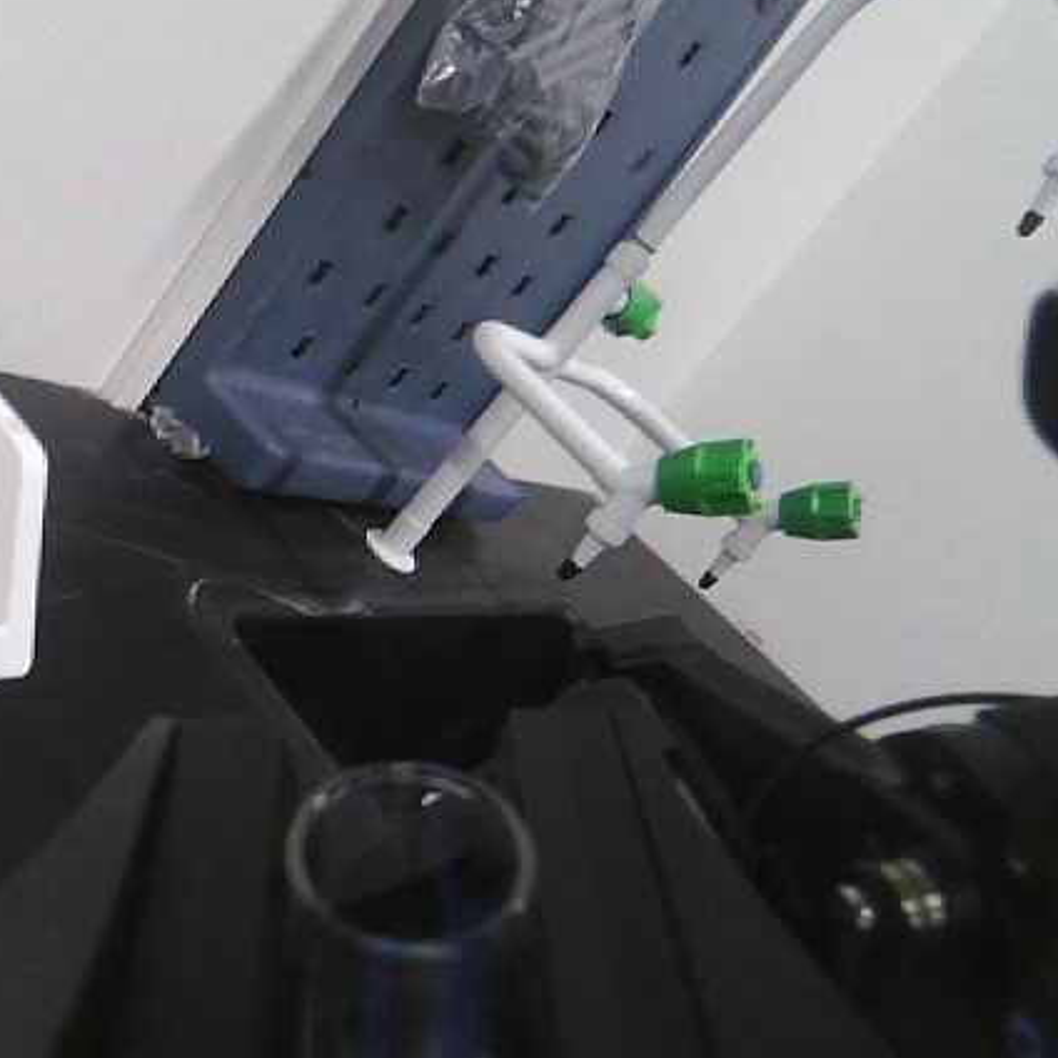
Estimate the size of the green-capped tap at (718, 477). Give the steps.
Actual size: about 5.2 cm
Endpoints: (657, 477), (759, 477)
Size in pixels = 759 - 657 = 102 px
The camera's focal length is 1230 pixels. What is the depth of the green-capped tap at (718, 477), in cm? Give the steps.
Distance from the camera = focal length * actual size / size in pixels = 1230 * 5.2 / 102 = 62.7 cm
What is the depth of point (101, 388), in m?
0.800
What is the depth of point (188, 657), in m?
0.610
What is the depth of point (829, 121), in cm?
121.6
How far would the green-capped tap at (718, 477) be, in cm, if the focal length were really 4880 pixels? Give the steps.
Distance from the camera = focal length * actual size / size in pixels = 4880 * 5.2 / 102 = 248.8 cm
